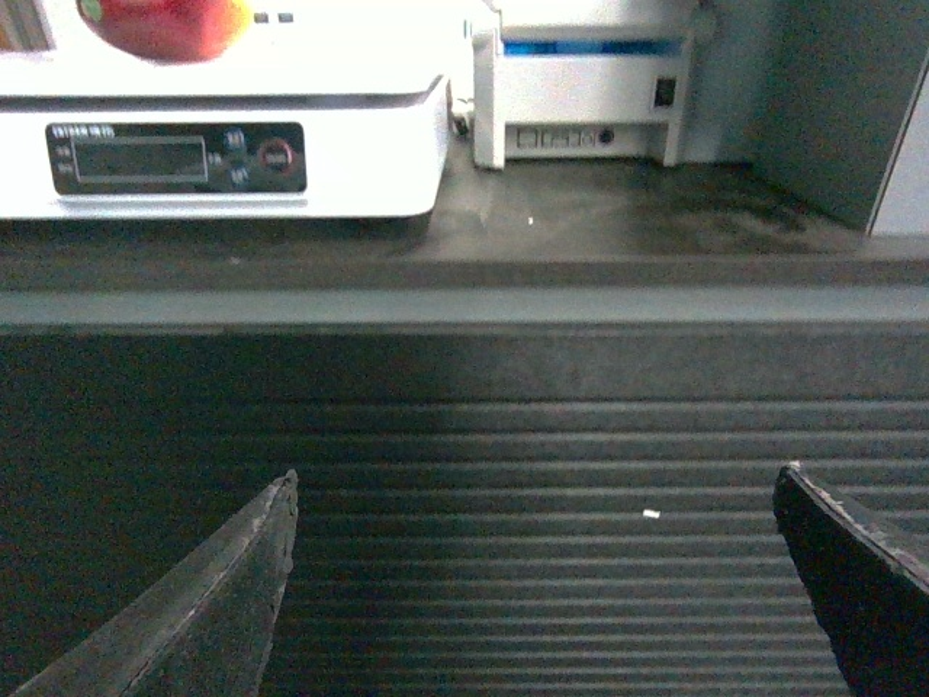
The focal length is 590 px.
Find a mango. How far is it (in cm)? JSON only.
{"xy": [164, 26], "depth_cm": 31.8}
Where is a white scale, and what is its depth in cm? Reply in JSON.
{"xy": [365, 118], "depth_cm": 29.4}
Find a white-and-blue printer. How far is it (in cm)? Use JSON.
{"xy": [581, 95], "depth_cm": 44.7}
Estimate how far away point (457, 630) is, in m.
0.44
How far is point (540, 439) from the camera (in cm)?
35.4
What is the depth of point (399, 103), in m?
0.30
